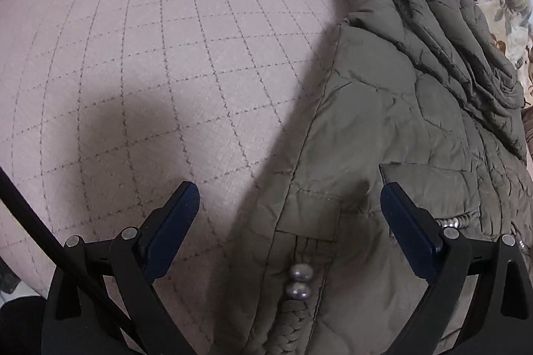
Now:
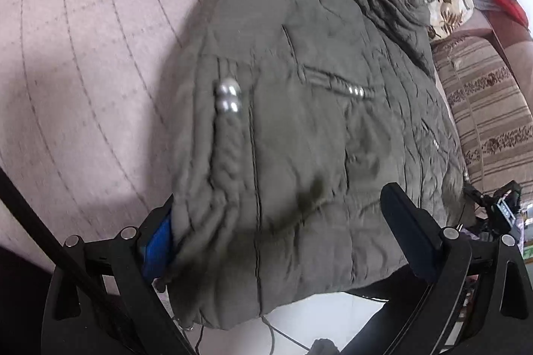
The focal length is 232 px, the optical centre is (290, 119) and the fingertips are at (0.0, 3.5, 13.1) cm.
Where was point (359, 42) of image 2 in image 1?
[459, 155]
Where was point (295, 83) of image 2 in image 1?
[382, 250]
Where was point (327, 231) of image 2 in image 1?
out of view
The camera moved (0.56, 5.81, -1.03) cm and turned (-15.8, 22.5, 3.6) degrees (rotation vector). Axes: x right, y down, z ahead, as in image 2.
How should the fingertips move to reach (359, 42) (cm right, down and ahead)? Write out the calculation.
Match in image 1: (459, 155)
Lens distortion: too large to triangulate
Depth by eye ≈ 24.9 cm
Right of the camera ≈ 7.9 cm
Down from the camera ≈ -8.8 cm
Offset = (right, down, depth) − fingertips = (7.9, -8.8, 24.9) − (0.0, 3.5, 13.1) = (7.9, -12.3, 11.8) cm
Would the fingertips close on that exact spot? no
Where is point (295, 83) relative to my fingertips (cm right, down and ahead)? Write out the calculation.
Match in image 1: (382, 250)
Lens distortion: too large to triangulate
Depth by eye ≈ 15.0 cm
Right of the camera = (x − centre x) × depth / focal length = (295 − 290) × 15.0 / 232 = 0.3 cm
Down from the camera = (y − centre y) × depth / focal length = (83 − 119) × 15.0 / 232 = -2.3 cm
Offset = (right, down, depth) − fingertips = (0.3, -2.3, 15.0) − (0.0, 3.5, 13.1) = (0.3, -5.8, 1.9) cm
Would the fingertips close on that exact spot? no
